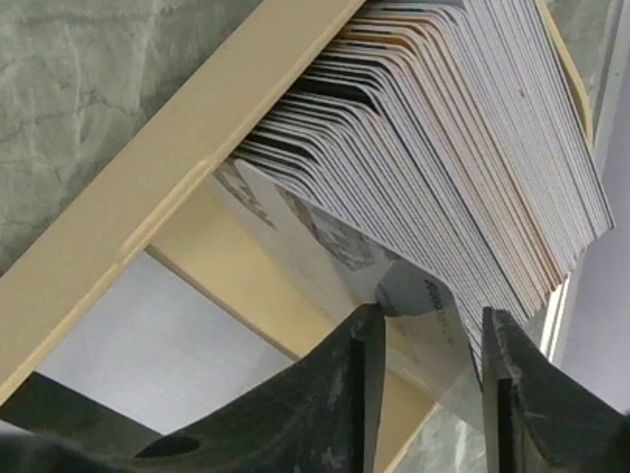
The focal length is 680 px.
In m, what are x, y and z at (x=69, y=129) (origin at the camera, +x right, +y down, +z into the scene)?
(-0.052, -0.023, 0.161)

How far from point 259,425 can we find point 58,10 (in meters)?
0.107

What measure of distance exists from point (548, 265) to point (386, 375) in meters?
0.057

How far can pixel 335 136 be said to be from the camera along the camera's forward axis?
124 mm

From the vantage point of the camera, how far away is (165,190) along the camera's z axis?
131 millimetres

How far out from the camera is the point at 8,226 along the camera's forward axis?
0.163 metres

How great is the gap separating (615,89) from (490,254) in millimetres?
158

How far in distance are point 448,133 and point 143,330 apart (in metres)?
0.092

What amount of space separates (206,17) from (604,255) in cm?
22.4

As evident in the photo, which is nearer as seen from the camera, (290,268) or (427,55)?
(427,55)

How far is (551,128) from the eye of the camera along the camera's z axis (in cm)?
14.9

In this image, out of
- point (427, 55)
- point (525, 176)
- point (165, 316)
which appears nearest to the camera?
point (427, 55)

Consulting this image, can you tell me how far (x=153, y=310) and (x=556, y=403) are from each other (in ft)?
0.386

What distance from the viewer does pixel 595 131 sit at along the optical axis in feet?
0.879

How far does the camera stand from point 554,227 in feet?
0.529

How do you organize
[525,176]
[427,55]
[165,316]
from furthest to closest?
[165,316] > [525,176] > [427,55]

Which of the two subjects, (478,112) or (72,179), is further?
(72,179)

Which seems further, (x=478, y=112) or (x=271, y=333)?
(x=271, y=333)

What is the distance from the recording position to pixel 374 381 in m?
0.133

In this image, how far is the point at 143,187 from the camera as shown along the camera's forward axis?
0.455ft

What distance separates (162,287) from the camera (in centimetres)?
17.7

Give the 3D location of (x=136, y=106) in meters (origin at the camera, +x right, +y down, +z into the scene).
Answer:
(-0.040, -0.030, 0.167)

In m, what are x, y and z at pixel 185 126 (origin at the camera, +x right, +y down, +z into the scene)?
(-0.025, -0.022, 0.144)
